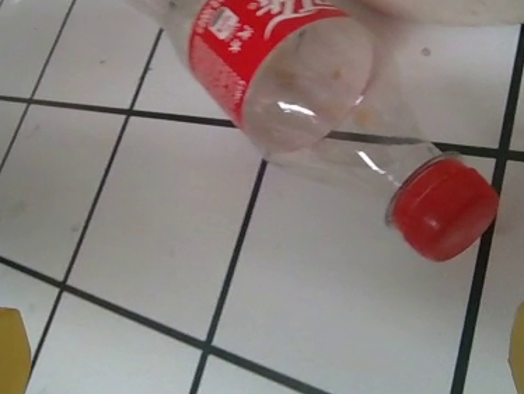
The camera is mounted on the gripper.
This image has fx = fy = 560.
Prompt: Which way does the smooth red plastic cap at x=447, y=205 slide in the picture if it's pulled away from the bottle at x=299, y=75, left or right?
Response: right

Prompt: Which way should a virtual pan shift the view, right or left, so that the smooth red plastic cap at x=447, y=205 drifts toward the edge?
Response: left

